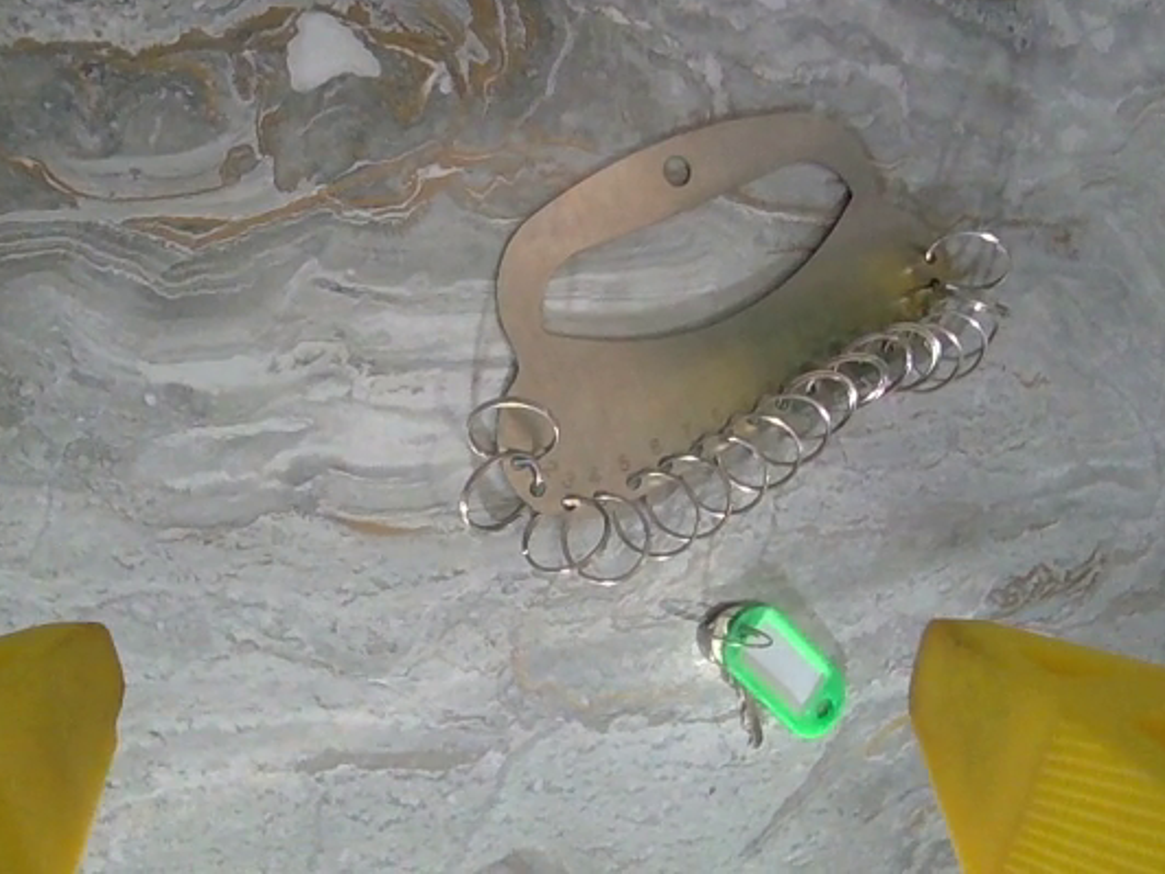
Query: need width of the green key tag at [769, 656]
I need it in centimetres. Return JSON.
Result: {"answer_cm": 2.3}
Query: Along the viewing direction, how far away is the green key tag at [769, 656] in centimetres? Return JSON.
Result: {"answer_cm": 24.0}
